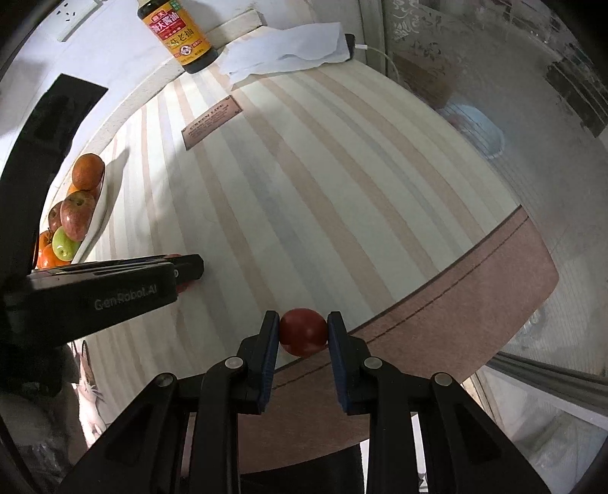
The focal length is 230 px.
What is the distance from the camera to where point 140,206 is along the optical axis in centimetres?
21.0

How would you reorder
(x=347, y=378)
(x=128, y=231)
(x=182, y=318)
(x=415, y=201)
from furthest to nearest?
(x=128, y=231), (x=182, y=318), (x=415, y=201), (x=347, y=378)

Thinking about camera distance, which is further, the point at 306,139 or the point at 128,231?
the point at 128,231

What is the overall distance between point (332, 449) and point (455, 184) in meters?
0.201

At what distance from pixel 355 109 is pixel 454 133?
86 mm

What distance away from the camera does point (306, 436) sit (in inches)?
4.90

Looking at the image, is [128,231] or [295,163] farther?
[128,231]

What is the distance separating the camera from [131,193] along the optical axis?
0.222 m

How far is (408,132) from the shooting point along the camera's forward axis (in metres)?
0.151

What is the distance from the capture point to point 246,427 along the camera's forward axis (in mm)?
135

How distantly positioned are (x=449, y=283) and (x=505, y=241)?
0.183 feet

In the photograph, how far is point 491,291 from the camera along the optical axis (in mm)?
112

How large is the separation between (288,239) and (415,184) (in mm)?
96

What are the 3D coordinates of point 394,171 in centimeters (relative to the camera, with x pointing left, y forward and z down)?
(-6.4, 14.8, -6.1)

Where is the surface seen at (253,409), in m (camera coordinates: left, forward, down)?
(0.016, 0.063, 0.048)

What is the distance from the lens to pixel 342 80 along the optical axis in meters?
0.178

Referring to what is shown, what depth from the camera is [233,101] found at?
0.208 metres
